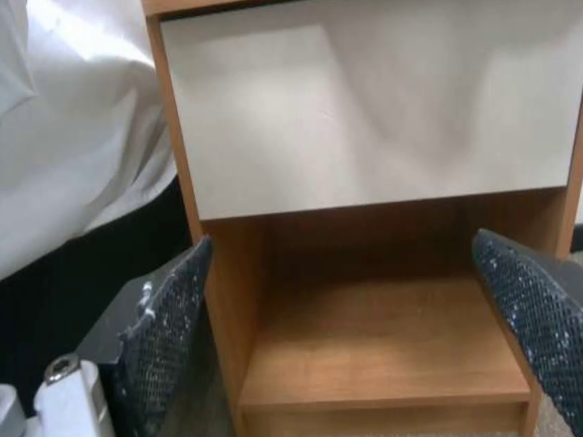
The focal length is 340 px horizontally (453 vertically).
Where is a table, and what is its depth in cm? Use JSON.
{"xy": [371, 137], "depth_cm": 32.3}
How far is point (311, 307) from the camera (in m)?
0.594
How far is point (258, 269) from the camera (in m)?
0.584
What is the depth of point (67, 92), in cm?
28.1
